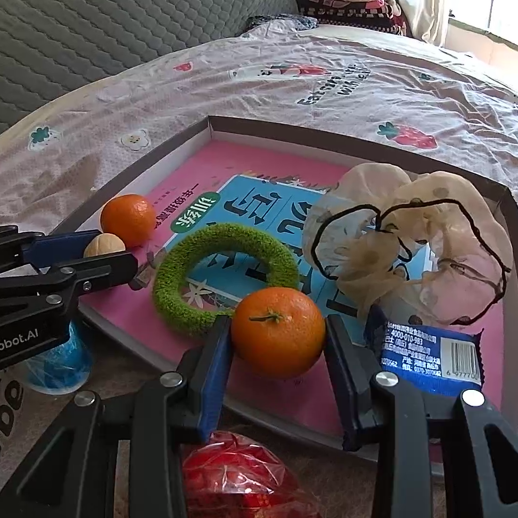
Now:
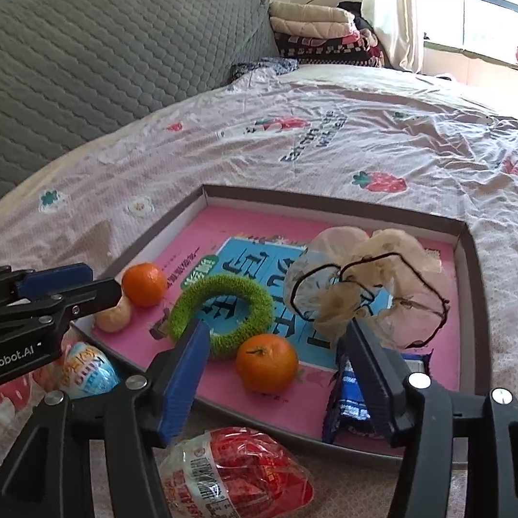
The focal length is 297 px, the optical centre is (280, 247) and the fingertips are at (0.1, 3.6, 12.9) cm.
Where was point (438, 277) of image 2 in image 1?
[499, 237]
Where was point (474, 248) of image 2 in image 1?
out of view
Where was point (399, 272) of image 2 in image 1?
[450, 225]
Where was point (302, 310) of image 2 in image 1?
[323, 263]
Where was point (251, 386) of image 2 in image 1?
[257, 369]
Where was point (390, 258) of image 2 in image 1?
[441, 207]
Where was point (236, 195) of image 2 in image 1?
[247, 130]
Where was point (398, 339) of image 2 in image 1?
[440, 312]
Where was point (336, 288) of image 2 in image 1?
[369, 239]
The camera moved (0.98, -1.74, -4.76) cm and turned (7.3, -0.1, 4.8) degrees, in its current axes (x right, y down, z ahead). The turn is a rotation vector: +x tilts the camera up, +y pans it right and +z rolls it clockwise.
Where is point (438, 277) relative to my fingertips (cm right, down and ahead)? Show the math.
In image 1: (499, 237)
Lens distortion: too large to triangulate
Depth by eye ≈ 16.6 cm
Right of the camera ≈ 9.9 cm
Down from the camera ≈ 1.9 cm
From the fingertips = (right, down, depth) − fingertips = (9.9, 1.9, 16.6) − (0.1, 3.6, 12.9) = (9.8, -1.7, 3.7) cm
Between the fingers? no
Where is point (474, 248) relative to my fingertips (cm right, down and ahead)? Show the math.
In image 1: out of view, so can't triangulate
Depth by eye ≈ 21.8 cm
Right of the camera ≈ 16.9 cm
Down from the camera ≈ 0.1 cm
From the fingertips = (right, down, depth) − fingertips = (16.9, 0.1, 21.8) − (0.1, 3.6, 12.9) = (16.8, -3.5, 8.9) cm
Between the fingers? no
